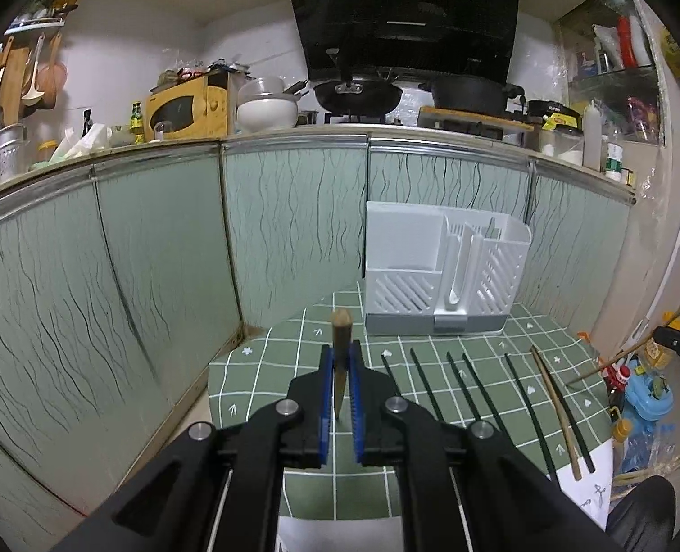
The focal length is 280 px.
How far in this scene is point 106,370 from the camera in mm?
411

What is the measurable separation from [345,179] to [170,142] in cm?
47.4

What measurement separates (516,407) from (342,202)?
63.2 cm

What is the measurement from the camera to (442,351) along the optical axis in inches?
14.64

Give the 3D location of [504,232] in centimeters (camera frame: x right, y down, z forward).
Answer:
(27.3, -7.5, 40.0)

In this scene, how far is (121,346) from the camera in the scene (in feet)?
1.509

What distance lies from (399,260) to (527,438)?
29.0 cm

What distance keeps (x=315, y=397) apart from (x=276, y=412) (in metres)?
0.016

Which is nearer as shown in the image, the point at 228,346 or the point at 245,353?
the point at 245,353

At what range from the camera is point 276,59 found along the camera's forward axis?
3.481ft

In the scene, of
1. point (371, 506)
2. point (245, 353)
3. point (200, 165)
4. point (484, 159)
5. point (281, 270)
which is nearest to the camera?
point (371, 506)

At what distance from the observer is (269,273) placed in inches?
34.96

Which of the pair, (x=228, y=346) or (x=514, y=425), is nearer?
(x=514, y=425)

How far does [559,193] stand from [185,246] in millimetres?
1036

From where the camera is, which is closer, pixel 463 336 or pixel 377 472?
pixel 377 472

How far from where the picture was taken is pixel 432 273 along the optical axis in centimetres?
35.8

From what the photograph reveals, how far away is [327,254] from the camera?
0.814 meters

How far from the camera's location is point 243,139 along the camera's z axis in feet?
2.336

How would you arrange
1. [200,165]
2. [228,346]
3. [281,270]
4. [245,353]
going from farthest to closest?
[228,346], [281,270], [200,165], [245,353]

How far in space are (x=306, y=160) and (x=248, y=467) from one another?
754 mm

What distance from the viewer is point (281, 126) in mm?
704

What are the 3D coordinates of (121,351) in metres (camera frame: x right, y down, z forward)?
(-0.487, 0.164, 0.459)

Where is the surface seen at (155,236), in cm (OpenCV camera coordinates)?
(-44.1, -10.0, 55.2)
